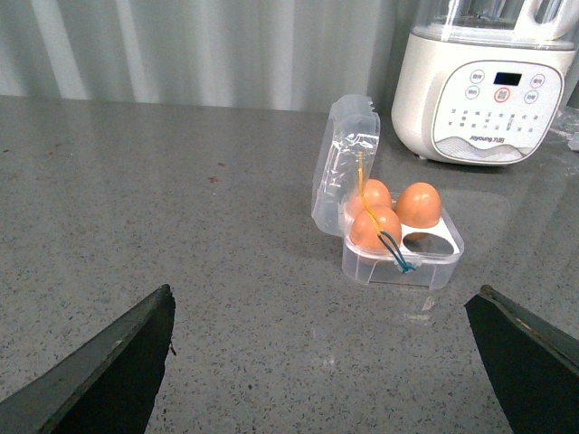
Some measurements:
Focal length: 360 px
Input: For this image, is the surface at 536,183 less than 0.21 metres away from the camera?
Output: No.
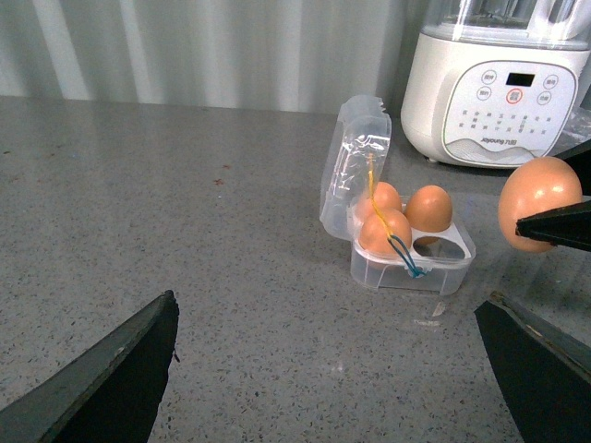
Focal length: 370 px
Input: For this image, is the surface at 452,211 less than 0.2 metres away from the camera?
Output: No.
